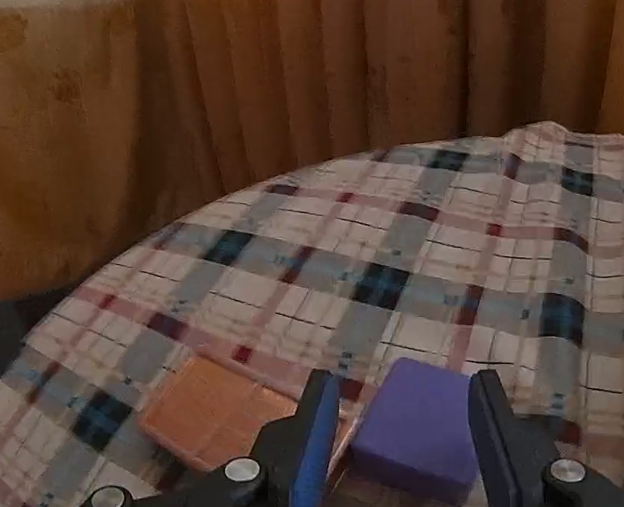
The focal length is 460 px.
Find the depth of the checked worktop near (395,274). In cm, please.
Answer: Looks like 20.6 cm.
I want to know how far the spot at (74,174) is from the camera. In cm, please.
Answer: About 93.2 cm.
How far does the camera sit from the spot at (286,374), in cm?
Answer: The camera is 17.5 cm from the spot at (286,374).
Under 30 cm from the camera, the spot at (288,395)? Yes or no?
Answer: yes
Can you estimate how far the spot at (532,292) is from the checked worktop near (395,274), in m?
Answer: Estimated: 0.062 m.
